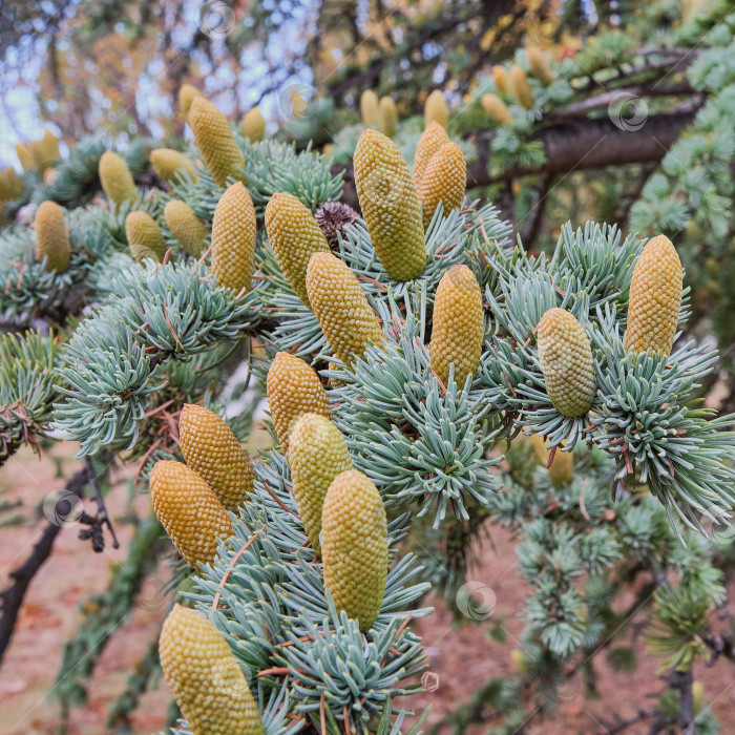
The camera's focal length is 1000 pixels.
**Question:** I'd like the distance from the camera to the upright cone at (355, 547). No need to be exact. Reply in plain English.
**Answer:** In camera coordinates, the upright cone at (355, 547) has a depth of 27 cm.

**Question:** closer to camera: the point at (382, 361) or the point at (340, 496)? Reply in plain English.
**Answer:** Depth-wise, of the point at (382, 361) and the point at (340, 496), the nearer is the point at (340, 496).

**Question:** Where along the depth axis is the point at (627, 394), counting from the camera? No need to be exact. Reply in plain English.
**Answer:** The distance from the camera to the point at (627, 394) is 29 cm.

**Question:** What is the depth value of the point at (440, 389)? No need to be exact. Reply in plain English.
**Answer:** Measured from the camera, the point at (440, 389) is 31 cm away.

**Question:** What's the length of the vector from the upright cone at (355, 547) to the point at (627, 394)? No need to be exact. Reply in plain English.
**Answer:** A straight line from the upright cone at (355, 547) to the point at (627, 394) would be 9 cm long.

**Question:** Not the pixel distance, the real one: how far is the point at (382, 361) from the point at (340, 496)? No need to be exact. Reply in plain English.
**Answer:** Measured point to point, the point at (382, 361) and the point at (340, 496) are 6 cm apart.

